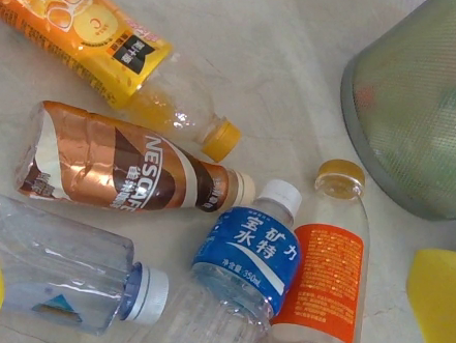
1. Suppose the frame gets spun around a half turn. Would the orange-label bottle at pixel (321,284) then be to the right or left of the orange juice bottle at pixel (73,24)?
Left
2. Suppose the blue-label bottle at pixel (243,257) is pushed on its right side, camera view. Does it slide toward the brown coffee bottle at pixel (125,169)?
Yes
3. In the picture, is moving to the brown coffee bottle at pixel (125,169) from the centre a move towards or away from the right edge?
Away from
4. If the orange juice bottle at pixel (73,24) were in the middle of the frame, which direction, right or left, would the camera turn to put the orange-label bottle at pixel (321,284) there instead?
Right
5. If y increases upward from the bottom of the image, is the y of the orange-label bottle at pixel (321,284) minus the y of the brown coffee bottle at pixel (125,169) negative or positive?
Negative
6. Which of the orange-label bottle at pixel (321,284) or the orange juice bottle at pixel (73,24) survives longer if the picture is cropped downward from its top?
The orange-label bottle
